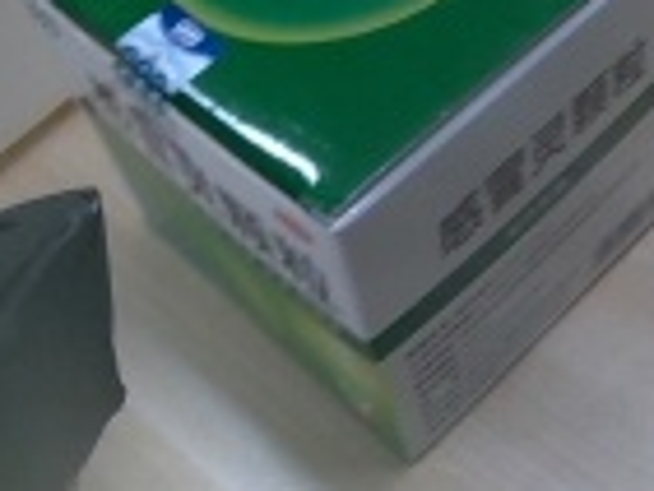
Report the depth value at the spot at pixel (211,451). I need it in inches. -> Somewhere near 7.4 inches.
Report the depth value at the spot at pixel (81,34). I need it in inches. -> Somewhere near 5.9 inches.
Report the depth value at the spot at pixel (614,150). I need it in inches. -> Somewhere near 6.3 inches.
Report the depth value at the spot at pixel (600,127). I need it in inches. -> Somewhere near 6.0 inches.
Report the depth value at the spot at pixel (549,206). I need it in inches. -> Somewhere near 6.1 inches.
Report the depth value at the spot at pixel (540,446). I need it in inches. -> Somewhere near 6.9 inches.
